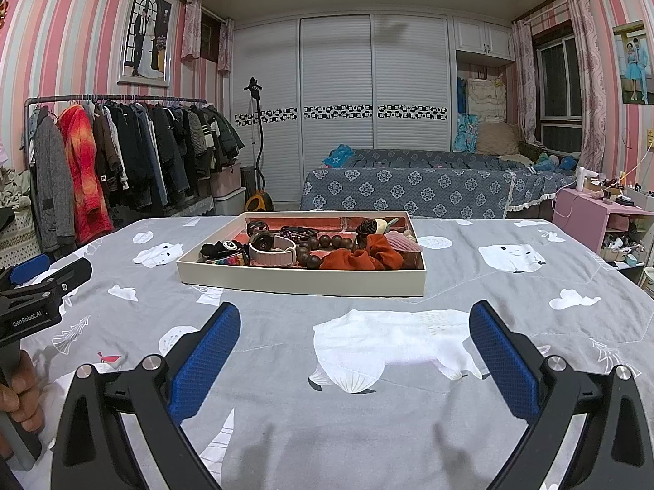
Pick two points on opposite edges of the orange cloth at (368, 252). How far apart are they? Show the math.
Physical span ~ 8.1 cm
Edges: (330, 252), (398, 252)
Span in the image = 398 - 330 = 68 px
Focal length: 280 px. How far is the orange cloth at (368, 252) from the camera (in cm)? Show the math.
Distance = focal length * physical span / span in the image = 280 * 8.1 / 68 = 33.4 cm
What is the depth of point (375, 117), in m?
3.319
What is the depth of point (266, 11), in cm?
273.8
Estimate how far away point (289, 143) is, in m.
3.460
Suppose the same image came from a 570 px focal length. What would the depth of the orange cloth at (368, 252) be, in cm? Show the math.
Distance = focal length * physical span / span in the image = 570 * 8.1 / 68 = 67.9 cm
